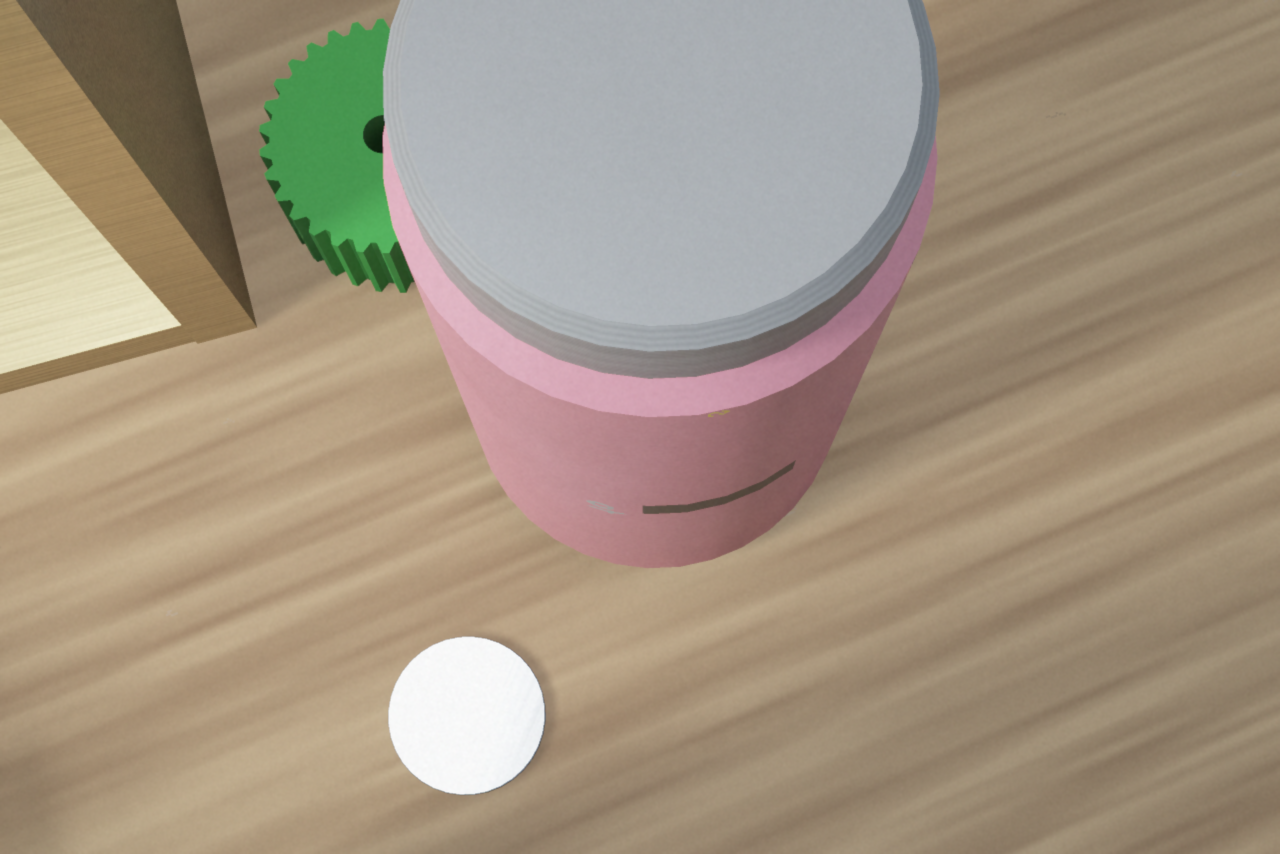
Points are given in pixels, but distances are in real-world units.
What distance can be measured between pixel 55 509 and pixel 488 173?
0.159m

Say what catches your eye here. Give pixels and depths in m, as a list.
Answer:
- jar (659, 243): 0.187 m

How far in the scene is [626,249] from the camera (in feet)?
0.614

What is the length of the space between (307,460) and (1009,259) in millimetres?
124

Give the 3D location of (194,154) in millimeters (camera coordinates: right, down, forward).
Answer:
(-71, -44, 307)

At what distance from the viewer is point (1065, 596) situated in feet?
1.036

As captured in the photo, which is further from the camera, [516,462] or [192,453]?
[192,453]

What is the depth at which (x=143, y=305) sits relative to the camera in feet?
1.038

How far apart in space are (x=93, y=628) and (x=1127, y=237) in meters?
0.185

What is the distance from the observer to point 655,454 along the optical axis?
8.78 inches

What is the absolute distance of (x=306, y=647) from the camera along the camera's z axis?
1.031 feet

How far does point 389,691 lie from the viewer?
313 millimetres

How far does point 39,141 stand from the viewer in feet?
0.771

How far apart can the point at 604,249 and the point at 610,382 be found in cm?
2.0

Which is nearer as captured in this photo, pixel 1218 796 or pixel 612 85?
pixel 612 85

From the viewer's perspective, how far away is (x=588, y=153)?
0.189m

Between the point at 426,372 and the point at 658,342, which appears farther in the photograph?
the point at 426,372

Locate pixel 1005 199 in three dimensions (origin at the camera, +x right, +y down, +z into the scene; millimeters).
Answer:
(63, -39, 331)
